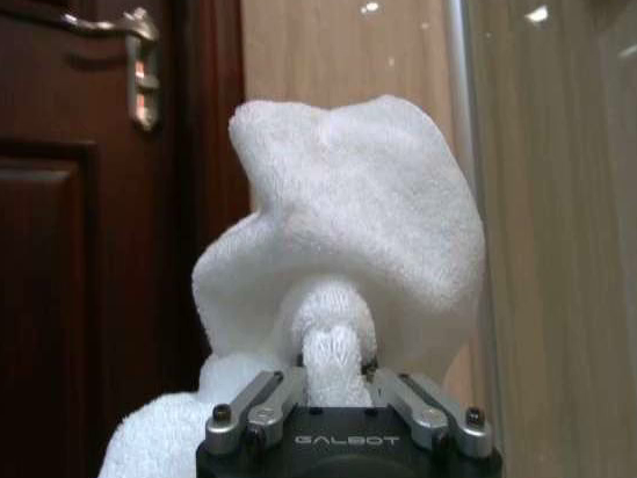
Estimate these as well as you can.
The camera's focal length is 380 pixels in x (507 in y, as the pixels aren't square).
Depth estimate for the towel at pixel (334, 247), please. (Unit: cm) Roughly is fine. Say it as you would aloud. Twenty centimetres
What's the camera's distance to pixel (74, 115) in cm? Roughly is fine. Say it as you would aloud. Fifty-five centimetres
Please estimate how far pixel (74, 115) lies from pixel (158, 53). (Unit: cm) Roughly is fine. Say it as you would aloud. Fifteen centimetres
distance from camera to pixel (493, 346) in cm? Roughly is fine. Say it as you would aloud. Eighty-one centimetres
